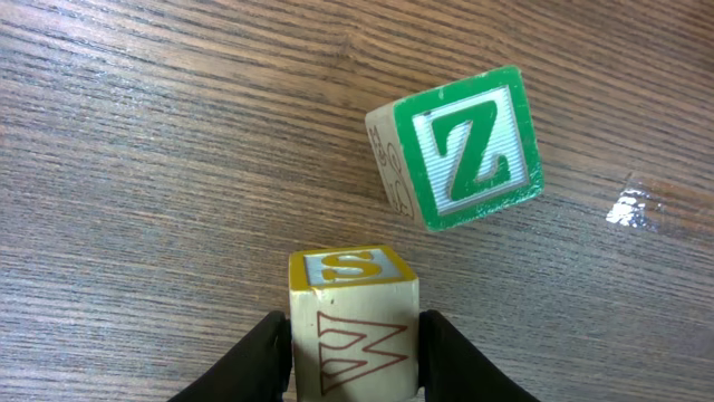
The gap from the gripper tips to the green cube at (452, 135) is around 5.5 centimeters.
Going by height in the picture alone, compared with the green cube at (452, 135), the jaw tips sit lower.
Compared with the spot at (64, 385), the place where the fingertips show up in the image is higher.
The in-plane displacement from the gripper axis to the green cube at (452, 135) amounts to 2.1 centimeters right and 5.1 centimeters up.
